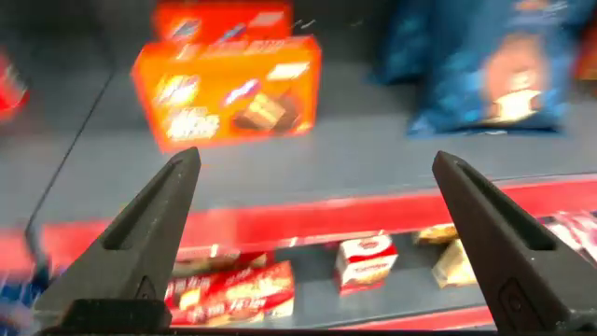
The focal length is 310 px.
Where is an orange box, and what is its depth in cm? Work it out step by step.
Position in the image: (229, 91)
Edges: (140, 98), (317, 89)
Apparent size = sqrt((317 - 140)^2 + (98 - 89)^2) = 177 px
Physical size ≈ 19.2 cm
Depth = focal length * physical size / apparent size = 310 * 19.2 / 177 = 33.6 cm
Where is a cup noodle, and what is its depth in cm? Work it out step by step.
Position in the image: (367, 255)
Edges: (336, 269), (396, 256)
Apparent size = sqrt((396 - 336)^2 + (269 - 256)^2) = 61 px
Physical size ≈ 12.0 cm
Depth = focal length * physical size / apparent size = 310 * 12.0 / 61 = 61.0 cm
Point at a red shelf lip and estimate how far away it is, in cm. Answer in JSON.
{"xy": [262, 228], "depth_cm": 31.2}
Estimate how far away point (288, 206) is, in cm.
30.6
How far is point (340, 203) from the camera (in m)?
0.31
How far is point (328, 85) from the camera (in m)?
0.48
